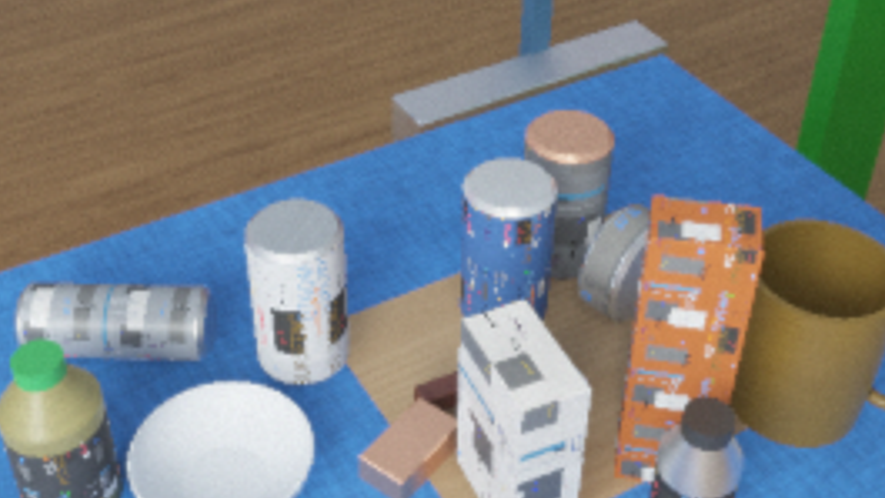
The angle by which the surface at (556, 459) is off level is 90 degrees.
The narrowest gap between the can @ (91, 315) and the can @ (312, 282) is 34 mm.
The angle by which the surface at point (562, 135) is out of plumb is 89 degrees.
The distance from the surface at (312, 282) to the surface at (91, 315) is 168 mm.
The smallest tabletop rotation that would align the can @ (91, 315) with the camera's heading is 89 degrees.
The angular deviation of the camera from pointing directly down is 49 degrees.
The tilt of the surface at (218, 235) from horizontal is 0 degrees.
